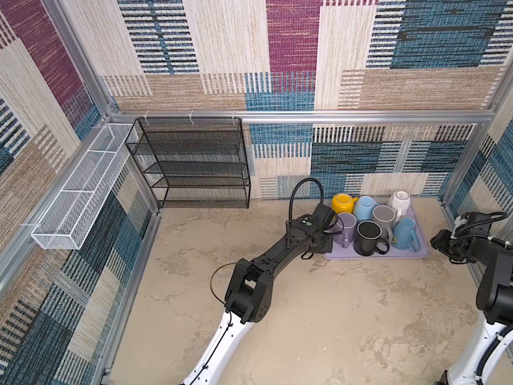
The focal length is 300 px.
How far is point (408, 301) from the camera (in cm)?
95.7
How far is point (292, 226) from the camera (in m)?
0.809
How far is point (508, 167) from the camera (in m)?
0.914
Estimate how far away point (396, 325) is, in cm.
91.0
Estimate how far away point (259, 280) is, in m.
0.659
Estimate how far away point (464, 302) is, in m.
0.952
